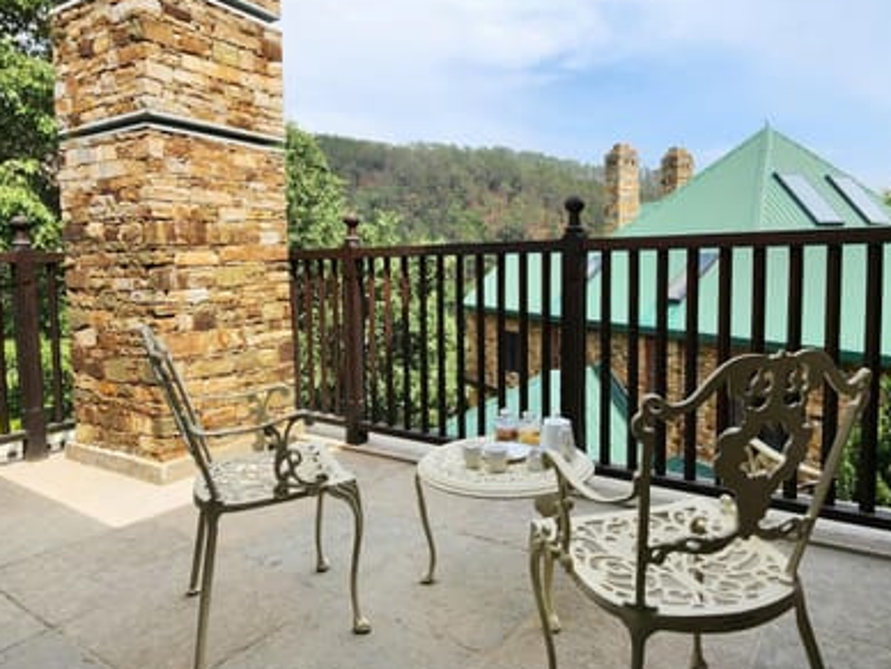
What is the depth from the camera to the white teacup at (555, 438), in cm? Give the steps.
Edges: (566, 418), (567, 461)
Physical size across the view ≈ 13.2 cm
Size in pixels = sqrt((567 - 566)^2 + (461 - 418)^2) = 43 px
Focal length ≈ 630 px
Distance = focal length * physical size / size in pixels = 630 * 13.2 / 43 = 193.4 cm
